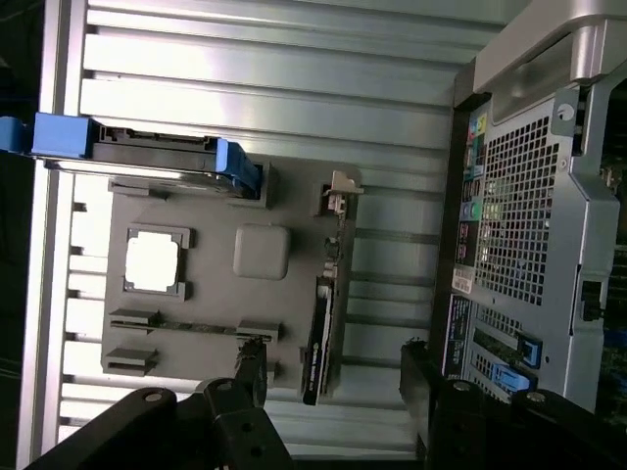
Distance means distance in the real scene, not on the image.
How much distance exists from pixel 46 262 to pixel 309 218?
9.62 inches

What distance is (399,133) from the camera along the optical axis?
1.146 feet

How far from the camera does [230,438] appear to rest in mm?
79

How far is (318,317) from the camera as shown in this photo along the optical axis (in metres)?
0.275

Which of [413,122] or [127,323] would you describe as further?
[413,122]

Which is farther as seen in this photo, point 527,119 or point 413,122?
point 413,122

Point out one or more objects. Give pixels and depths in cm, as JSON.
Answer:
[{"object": "gpu", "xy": [318, 322], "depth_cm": 27.5}]

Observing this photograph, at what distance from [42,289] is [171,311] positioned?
0.123 metres

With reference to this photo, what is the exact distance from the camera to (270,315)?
0.349m

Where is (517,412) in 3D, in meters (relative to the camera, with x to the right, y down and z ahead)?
(0.051, 0.043, 0.095)

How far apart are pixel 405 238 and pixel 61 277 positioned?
31.7 centimetres

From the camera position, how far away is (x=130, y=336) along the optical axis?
1.129ft

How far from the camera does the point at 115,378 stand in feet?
1.168

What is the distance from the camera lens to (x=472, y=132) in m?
0.327

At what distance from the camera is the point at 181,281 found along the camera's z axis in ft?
1.133

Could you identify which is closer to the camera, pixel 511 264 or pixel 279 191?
pixel 511 264

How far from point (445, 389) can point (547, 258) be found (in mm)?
149

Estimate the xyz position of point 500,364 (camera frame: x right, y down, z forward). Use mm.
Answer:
(117, 78, 238)
